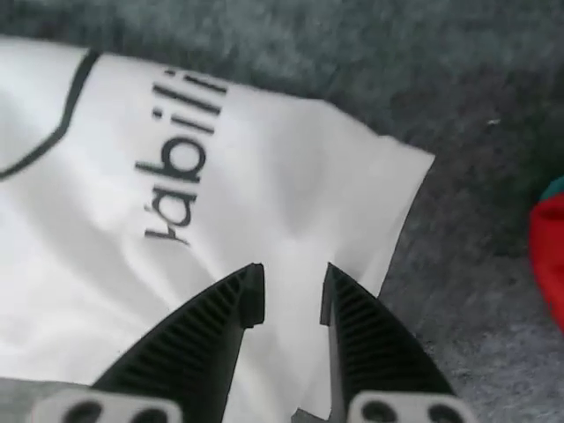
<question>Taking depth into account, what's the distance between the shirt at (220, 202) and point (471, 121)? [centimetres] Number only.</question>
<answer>8.5</answer>
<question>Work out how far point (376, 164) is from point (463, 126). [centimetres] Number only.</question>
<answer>2.8</answer>
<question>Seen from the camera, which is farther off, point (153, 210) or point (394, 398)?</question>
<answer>point (153, 210)</answer>
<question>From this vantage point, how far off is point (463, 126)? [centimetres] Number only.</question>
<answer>12.3</answer>
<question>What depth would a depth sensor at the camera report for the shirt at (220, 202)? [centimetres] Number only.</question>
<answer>13.9</answer>
